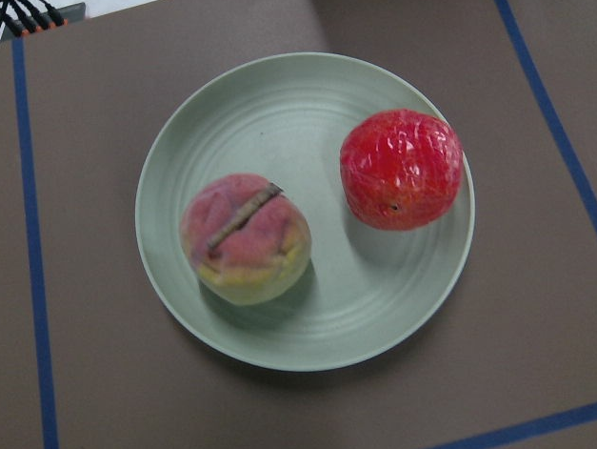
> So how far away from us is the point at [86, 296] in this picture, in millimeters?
Close to 318 mm.
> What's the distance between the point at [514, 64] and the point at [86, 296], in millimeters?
Straight line: 374 mm.
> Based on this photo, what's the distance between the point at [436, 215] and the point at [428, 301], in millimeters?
approx 56 mm
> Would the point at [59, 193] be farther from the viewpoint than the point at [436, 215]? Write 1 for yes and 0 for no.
1
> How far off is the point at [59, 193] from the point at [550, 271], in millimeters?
About 368 mm apart.
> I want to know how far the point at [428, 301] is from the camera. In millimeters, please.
Maybe 281 mm.
